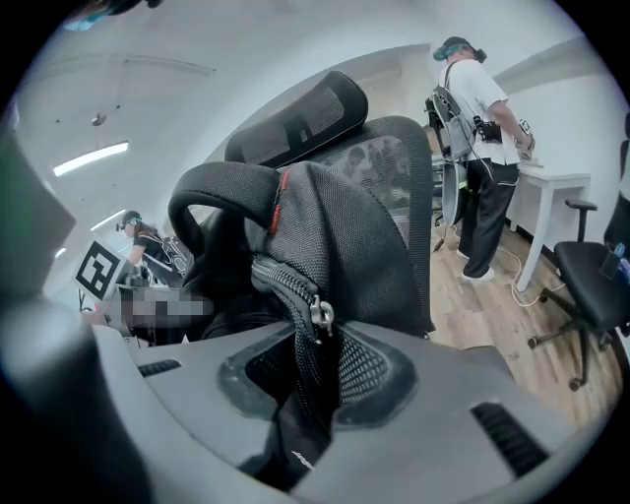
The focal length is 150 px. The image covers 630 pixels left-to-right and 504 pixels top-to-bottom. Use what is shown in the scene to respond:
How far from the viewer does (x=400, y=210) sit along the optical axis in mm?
249

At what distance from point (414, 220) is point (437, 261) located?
4.522 feet

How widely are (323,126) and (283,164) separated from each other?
0.127 m

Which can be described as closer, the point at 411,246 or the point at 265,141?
the point at 411,246

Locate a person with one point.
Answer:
(477,148)

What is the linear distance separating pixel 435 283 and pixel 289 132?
1.412m

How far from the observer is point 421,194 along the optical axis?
229 mm

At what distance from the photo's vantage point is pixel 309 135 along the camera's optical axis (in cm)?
27.9

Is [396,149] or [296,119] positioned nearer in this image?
[396,149]

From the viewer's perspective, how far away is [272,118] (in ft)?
0.998

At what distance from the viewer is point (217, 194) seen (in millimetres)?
106

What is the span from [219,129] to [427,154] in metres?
2.949

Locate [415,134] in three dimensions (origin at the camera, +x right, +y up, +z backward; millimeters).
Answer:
(179, 209, -205)

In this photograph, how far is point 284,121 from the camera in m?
0.288

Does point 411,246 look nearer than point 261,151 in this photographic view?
Yes

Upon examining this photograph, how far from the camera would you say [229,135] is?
1.801m

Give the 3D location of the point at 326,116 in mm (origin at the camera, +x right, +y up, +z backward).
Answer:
(15, 267, -245)

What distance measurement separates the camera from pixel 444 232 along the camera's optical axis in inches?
56.78
